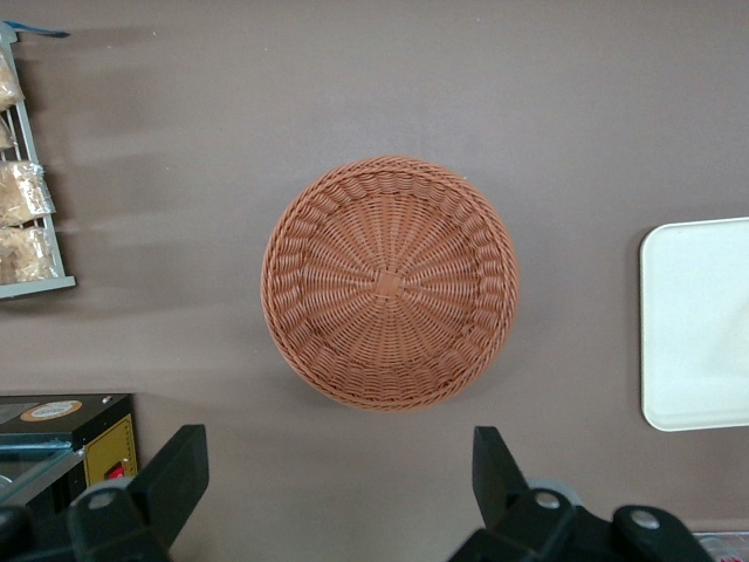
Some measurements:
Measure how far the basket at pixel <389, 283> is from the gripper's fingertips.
Roughly 39.9 centimeters.
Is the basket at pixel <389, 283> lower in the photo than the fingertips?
No.
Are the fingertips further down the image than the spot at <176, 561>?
No.
